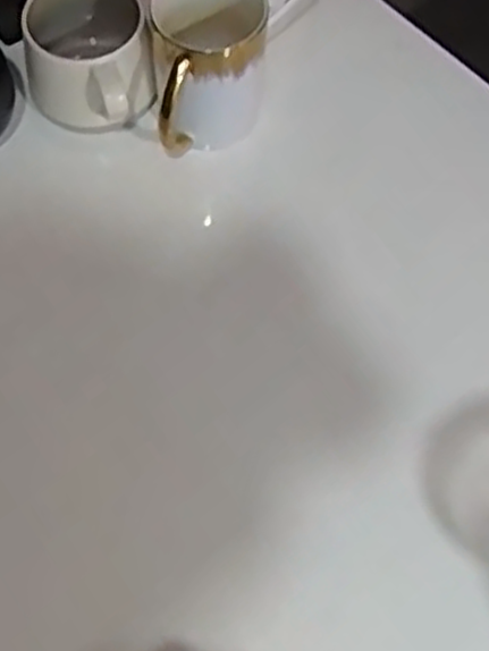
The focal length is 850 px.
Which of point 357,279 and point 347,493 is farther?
point 357,279

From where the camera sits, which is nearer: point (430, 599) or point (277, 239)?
point (430, 599)

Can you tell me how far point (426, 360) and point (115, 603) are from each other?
0.230 m

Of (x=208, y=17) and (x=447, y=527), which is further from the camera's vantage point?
(x=208, y=17)

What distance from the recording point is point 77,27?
55.0 cm

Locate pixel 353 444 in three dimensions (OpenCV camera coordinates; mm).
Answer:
(63, 68, 499)

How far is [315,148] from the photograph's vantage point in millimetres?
570

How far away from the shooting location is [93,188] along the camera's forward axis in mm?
547

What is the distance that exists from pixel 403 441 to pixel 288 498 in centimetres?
7.4

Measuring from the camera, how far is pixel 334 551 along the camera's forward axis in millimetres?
475

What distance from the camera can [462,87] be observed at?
576mm

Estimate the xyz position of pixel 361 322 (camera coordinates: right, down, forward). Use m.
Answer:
(0.073, -0.002, 0.532)

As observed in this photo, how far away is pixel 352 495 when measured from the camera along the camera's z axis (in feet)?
1.600

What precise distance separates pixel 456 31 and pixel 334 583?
1524mm

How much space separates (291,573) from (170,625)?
70mm

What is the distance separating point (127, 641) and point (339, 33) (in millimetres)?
418

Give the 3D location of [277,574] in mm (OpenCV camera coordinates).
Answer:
(17, 134, 472)

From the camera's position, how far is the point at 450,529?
47.3cm

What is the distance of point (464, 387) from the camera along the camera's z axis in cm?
51.6

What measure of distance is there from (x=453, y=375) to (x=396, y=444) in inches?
2.31

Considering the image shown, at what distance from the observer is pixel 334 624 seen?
45.9cm
